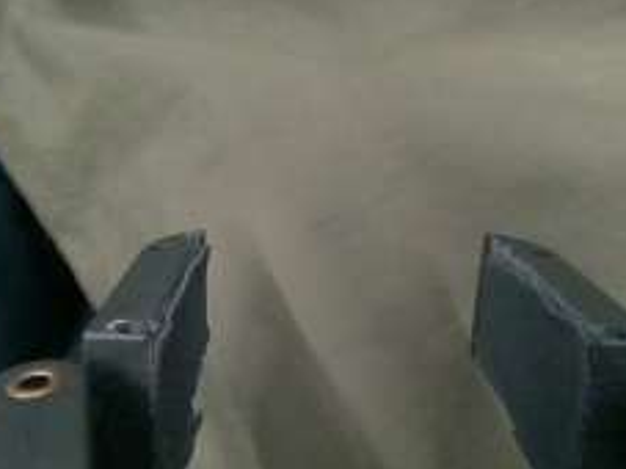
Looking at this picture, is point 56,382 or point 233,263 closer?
point 56,382

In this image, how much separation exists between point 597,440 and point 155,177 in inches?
5.48

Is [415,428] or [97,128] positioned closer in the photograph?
[415,428]

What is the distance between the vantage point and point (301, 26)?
0.186 metres

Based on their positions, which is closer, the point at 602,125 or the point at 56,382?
the point at 56,382

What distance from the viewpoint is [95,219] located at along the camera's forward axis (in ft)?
0.602

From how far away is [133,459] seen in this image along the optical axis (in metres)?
0.075

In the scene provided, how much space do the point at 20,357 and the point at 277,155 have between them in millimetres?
130

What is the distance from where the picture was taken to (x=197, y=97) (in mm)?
182

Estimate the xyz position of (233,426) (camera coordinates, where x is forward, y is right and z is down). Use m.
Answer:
(0.146, -0.020, 0.047)

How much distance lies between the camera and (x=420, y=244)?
0.155m

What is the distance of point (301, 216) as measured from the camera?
16.4 cm

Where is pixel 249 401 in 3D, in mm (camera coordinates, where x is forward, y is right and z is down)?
(149, -16, 42)

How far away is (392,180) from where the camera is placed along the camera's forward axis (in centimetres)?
16.4

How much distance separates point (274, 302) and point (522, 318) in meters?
0.079

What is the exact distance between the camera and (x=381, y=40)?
0.587ft

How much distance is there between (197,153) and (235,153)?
1.3 cm

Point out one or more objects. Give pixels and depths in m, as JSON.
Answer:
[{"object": "cloth", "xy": [459, 67], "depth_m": 0.172}]
